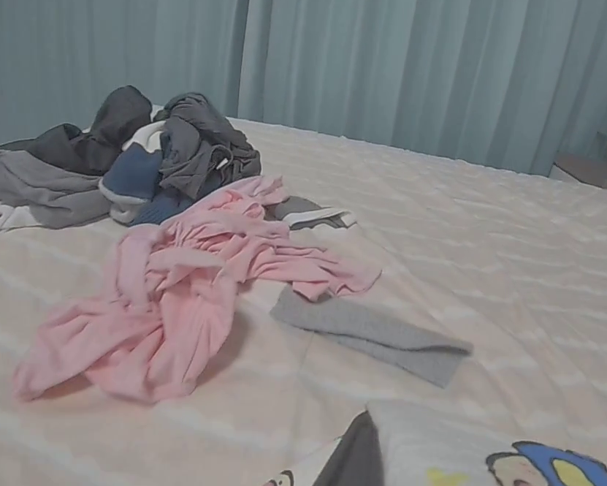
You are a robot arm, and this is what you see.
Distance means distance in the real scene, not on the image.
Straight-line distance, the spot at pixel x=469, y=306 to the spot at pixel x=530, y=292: 6 inches.
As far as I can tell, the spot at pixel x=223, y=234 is 19 inches from the camera.
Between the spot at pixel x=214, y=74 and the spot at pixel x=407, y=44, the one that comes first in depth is the spot at pixel x=407, y=44.
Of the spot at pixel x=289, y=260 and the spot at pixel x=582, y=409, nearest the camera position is the spot at pixel x=582, y=409.
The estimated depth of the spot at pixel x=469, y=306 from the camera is 18 inches.
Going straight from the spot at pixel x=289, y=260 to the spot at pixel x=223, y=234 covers 3 inches.
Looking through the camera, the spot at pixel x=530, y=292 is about 20 inches away.
